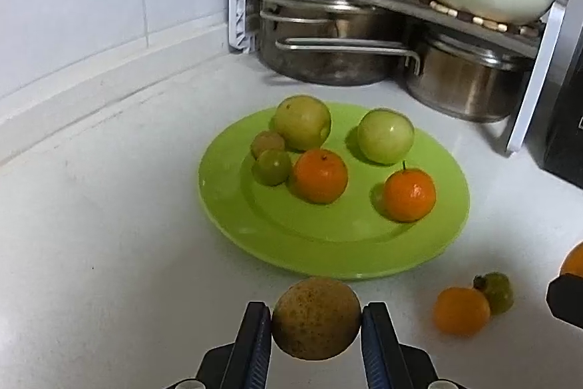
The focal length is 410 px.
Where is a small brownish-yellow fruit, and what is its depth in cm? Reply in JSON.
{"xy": [318, 315], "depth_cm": 11.5}
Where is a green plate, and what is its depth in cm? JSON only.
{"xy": [344, 240], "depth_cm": 29.3}
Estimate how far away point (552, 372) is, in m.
0.222
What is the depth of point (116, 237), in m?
0.284
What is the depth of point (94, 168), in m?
0.343
